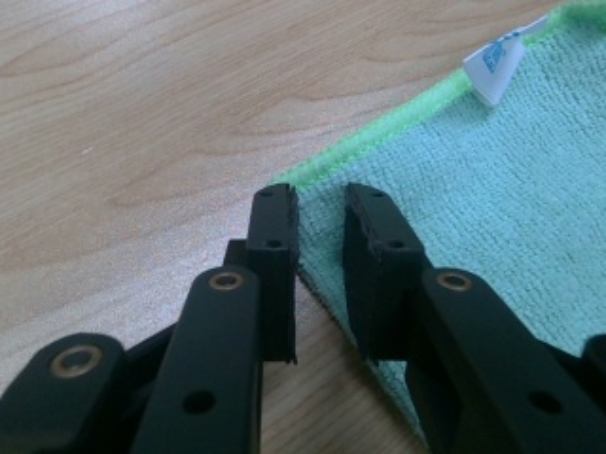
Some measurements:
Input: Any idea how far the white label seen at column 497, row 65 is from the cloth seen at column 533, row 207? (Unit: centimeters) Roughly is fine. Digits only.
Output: 4
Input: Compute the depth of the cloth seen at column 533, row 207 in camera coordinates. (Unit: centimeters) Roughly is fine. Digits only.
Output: 11
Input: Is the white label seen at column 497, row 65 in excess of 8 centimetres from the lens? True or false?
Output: true
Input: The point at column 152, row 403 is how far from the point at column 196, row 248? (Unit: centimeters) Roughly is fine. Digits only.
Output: 6
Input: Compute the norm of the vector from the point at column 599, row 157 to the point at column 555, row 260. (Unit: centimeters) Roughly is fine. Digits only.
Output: 4
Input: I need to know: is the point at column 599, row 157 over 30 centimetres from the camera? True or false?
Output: false
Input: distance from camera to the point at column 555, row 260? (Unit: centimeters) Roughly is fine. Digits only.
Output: 11
